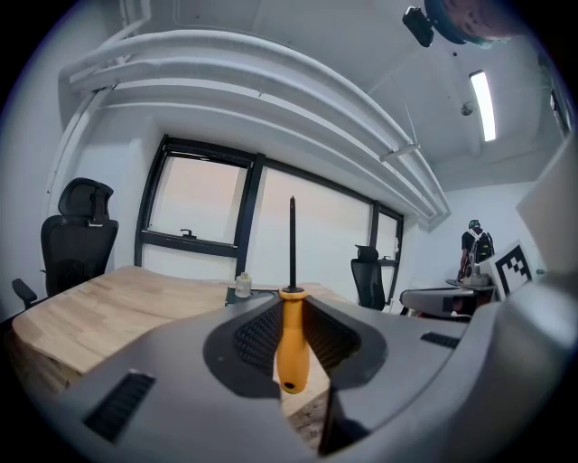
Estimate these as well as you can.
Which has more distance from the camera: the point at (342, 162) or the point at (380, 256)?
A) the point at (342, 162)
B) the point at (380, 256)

B

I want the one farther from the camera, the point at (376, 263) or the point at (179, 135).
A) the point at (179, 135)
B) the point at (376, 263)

B

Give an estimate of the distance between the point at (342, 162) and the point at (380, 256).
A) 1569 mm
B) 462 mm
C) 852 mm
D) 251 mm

A

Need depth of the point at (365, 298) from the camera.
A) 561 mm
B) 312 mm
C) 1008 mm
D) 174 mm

C

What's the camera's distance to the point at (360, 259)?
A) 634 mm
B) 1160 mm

B

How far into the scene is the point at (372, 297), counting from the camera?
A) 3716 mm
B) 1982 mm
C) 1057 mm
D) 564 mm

C

